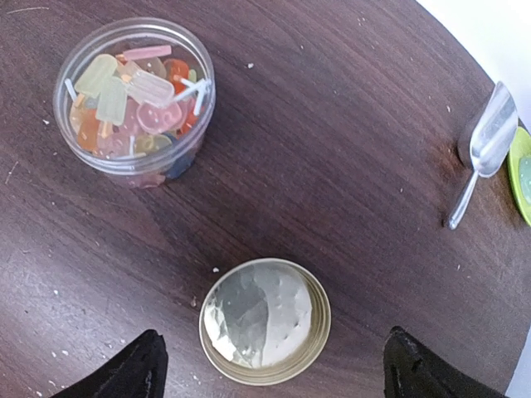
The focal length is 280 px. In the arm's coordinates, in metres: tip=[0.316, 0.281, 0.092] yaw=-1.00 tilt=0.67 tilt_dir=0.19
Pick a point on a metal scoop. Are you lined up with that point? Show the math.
Metal scoop: at (485, 140)
Spot straight below the gripper: (238, 308)
Offset right in the picture ≈ 0.242 m
Offset up in the picture ≈ 0.132 m
Picture right, in the arm's axes = (cos(yaw), sin(yaw)) = (cos(-1.00), sin(-1.00)) = (0.540, -0.841)
Picture up, in the arm's axes = (-sin(yaw), cos(yaw)) = (0.841, 0.540)
Move = offset right × picture right + offset up × picture up = 0.242 × (0.540, -0.841) + 0.132 × (0.841, 0.540) = (0.242, -0.132) m
Target = tip + move = (0.316, 0.281) + (0.242, -0.132) = (0.558, 0.149) m
Distance to move = √(0.242² + (-0.132)²) = 0.276 m
Lined up (within 0.02 m)? 0.276 ≥ 0.02, so no
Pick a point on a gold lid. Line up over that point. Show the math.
Gold lid: at (264, 319)
Spot straight below the gripper: (238, 308)
Offset right in the picture ≈ 0.016 m
Offset up in the picture ≈ -0.008 m
Picture right, in the arm's axes = (cos(yaw), sin(yaw)) = (cos(-1.00), sin(-1.00)) = (0.540, -0.841)
Picture up, in the arm's axes = (-sin(yaw), cos(yaw)) = (0.841, 0.540)
Move = offset right × picture right + offset up × picture up = 0.016 × (0.540, -0.841) + (-0.008) × (0.841, 0.540) = (0.002, -0.018) m
Target = tip + move = (0.316, 0.281) + (0.002, -0.018) = (0.318, 0.263) m
Distance to move = √(0.002² + (-0.018)²) = 0.018 m
Already lined up (within 0.02 m)? 0.018 < 0.02, so yes
